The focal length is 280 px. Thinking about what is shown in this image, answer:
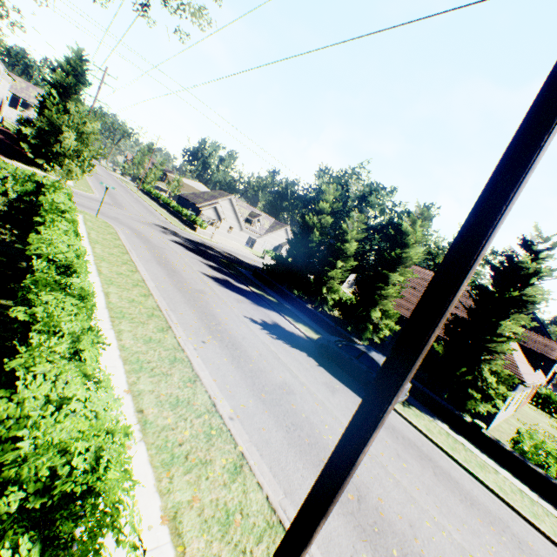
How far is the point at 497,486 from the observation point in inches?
392

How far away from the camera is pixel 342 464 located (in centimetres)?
209

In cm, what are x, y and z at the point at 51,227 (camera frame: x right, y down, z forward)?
(-714, -160, 877)

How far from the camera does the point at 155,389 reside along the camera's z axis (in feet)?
21.7

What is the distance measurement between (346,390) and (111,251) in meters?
13.5

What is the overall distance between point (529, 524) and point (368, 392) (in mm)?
12091

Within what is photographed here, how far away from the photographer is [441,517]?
7184 mm

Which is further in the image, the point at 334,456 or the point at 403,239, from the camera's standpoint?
the point at 403,239

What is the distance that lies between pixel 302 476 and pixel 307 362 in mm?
6693

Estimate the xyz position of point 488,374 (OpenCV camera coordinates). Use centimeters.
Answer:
(1005, 460, 1332)

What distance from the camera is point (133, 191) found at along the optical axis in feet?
183

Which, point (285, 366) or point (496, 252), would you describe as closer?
point (285, 366)

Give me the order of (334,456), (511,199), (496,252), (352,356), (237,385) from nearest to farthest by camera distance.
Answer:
1. (511,199)
2. (334,456)
3. (237,385)
4. (352,356)
5. (496,252)

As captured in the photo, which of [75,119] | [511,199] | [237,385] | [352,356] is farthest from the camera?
[75,119]

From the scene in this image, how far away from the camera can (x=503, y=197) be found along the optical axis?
179 cm

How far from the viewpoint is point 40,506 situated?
113 inches

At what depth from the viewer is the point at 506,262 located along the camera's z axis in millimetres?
14344

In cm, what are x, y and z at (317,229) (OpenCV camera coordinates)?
(344, -437, 2477)

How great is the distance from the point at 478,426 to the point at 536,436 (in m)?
2.11

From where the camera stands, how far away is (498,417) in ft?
55.0

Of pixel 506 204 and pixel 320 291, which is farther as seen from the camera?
pixel 320 291

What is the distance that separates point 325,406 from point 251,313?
7380 mm

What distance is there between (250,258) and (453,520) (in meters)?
36.2
